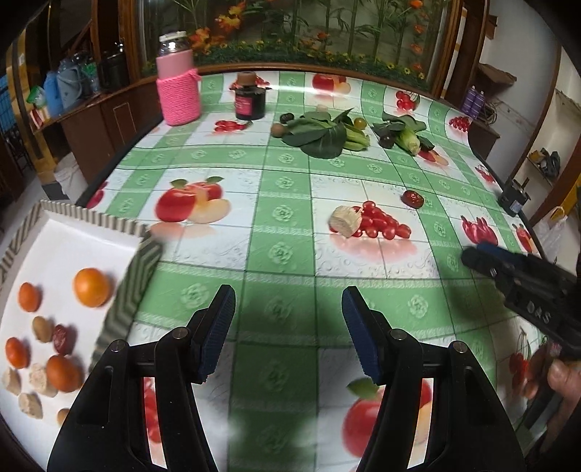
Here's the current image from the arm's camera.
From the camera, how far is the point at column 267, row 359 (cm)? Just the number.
14.1

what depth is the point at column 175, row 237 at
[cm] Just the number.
20.0

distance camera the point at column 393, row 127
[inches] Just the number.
13.2

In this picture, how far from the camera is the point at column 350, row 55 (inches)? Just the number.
35.3

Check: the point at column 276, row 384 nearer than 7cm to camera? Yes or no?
No

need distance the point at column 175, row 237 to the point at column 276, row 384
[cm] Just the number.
16.0

